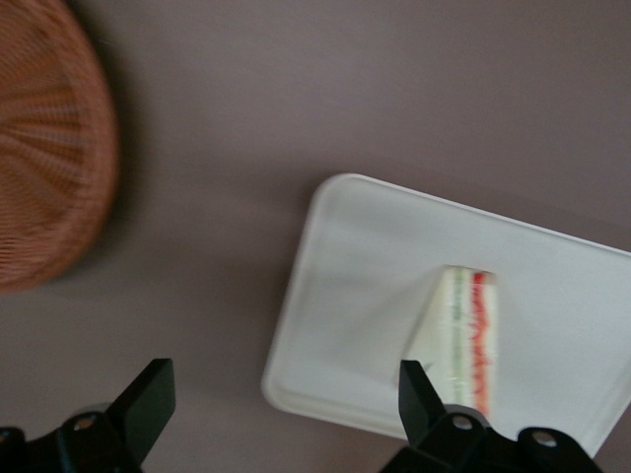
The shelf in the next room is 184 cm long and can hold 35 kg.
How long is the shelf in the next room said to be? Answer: 184 cm
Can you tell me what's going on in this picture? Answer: A gripper is above a plain surface holding a white tray with a wedge that looks like a sandwich on it, and part of a woven basket shows at the left.
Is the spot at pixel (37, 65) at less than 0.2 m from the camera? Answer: No.
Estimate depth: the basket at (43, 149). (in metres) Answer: 0.329
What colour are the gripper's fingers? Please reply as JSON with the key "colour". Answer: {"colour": "black"}
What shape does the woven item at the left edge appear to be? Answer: Round
